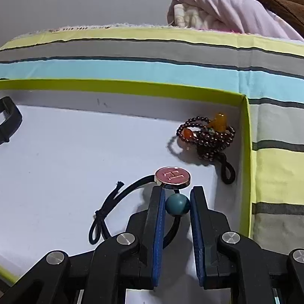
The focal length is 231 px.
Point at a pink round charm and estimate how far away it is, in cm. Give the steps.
Pixel: (172, 177)
Edge pixels: (155, 172), (189, 183)
Apparent span = sqrt((189 - 155)^2 + (183 - 172)^2) = 36 px
Physical span ≈ 2.0 cm
Distance = focal length * physical span / apparent span = 231 * 2.0 / 36 = 12.8 cm
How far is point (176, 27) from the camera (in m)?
0.307
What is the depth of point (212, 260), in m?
0.070
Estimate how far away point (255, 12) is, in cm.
39.6
